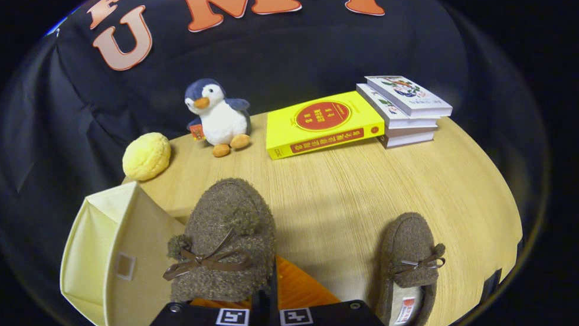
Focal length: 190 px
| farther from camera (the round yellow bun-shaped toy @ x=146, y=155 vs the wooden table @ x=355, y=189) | the round yellow bun-shaped toy |
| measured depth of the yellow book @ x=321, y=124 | 42.7 centimetres |
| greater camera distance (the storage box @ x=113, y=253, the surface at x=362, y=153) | the surface at x=362, y=153 |
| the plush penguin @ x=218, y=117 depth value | 45.4 centimetres |
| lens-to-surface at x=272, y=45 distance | 52.2 centimetres |
